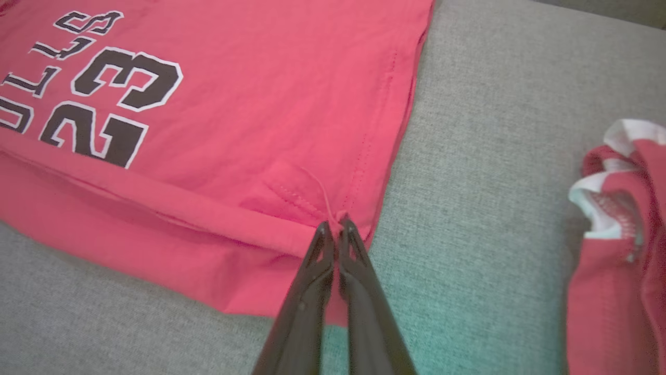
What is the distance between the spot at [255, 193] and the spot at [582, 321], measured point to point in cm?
The direct distance between the spot at [255, 193] and the spot at [582, 321] works out to 15.2cm.
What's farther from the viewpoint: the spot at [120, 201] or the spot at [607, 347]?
As for the spot at [120, 201] and the spot at [607, 347], the farther away is the spot at [120, 201].
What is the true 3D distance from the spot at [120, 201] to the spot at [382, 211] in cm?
The spot at [120, 201] and the spot at [382, 211] are 13.8cm apart.
